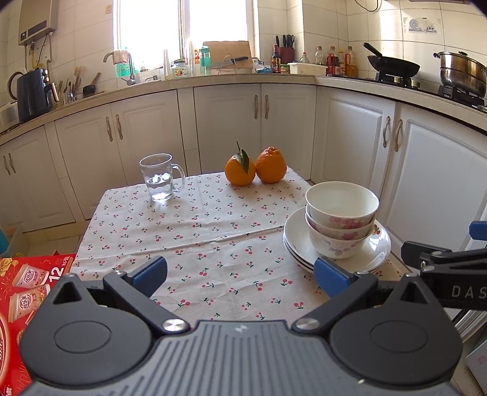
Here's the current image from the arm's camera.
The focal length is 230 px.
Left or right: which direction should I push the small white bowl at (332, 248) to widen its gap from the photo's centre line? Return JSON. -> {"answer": "right"}
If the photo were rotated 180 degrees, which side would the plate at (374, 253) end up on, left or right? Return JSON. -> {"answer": "left"}
